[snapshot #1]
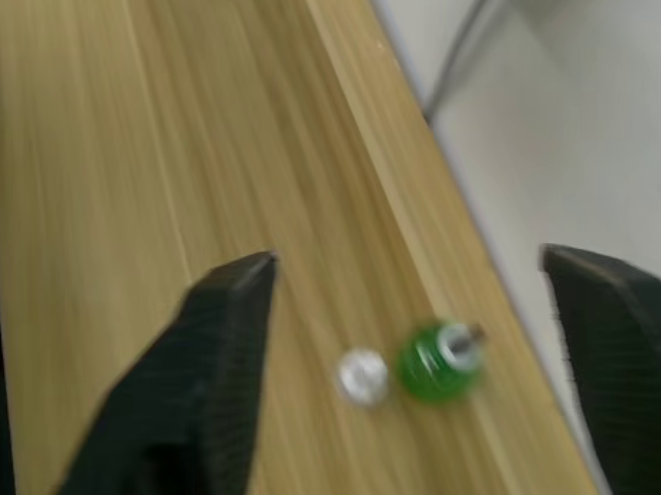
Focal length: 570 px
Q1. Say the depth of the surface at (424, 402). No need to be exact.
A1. roughly 33 cm

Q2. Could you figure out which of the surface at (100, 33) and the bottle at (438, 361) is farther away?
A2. the surface at (100, 33)

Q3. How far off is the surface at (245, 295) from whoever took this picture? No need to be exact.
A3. roughly 8 cm

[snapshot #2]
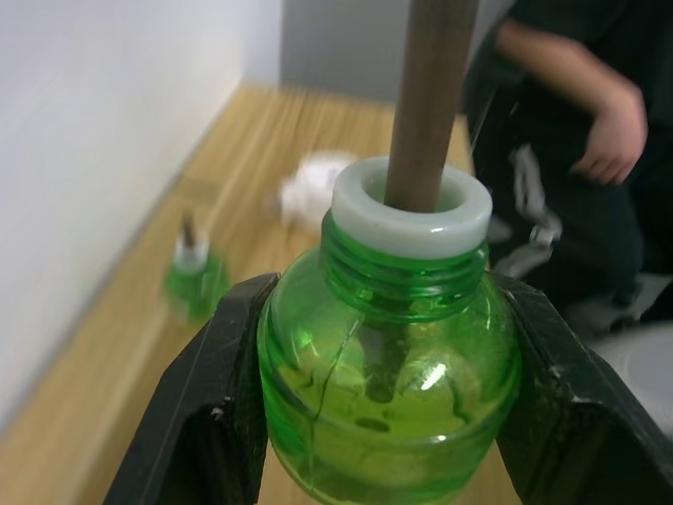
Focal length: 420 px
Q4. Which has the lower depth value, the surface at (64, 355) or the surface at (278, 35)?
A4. the surface at (64, 355)

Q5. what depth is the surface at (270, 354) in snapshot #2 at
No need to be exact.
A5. roughly 7 cm

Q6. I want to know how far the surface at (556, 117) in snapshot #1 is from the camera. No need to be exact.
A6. roughly 31 cm

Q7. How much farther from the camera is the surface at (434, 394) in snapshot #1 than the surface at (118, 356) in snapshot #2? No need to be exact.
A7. 5 cm

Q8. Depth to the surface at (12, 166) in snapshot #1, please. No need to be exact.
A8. roughly 35 cm

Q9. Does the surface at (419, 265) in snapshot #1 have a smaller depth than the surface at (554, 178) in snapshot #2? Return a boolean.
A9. true

